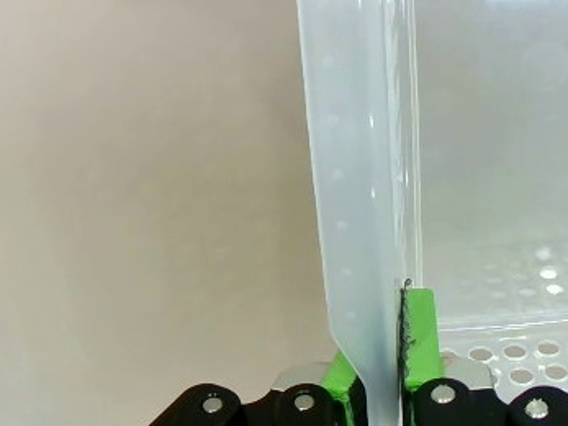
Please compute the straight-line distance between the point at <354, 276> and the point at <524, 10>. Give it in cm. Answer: 11.9 centimeters
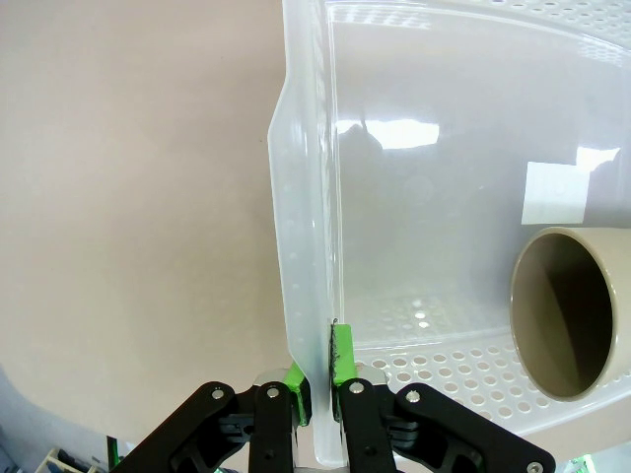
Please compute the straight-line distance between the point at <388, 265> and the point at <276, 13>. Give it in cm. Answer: 16.0 centimeters
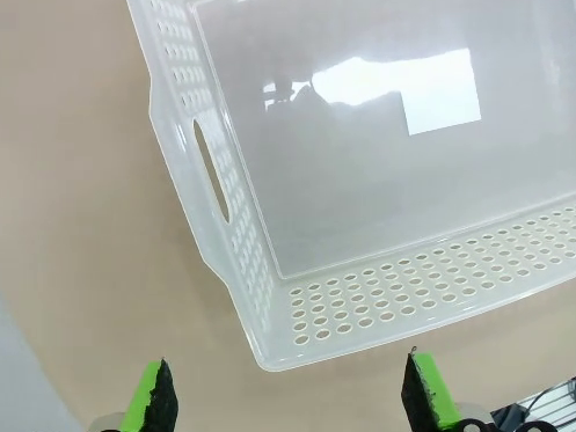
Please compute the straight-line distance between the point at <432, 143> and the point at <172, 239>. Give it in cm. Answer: 17.7 centimeters
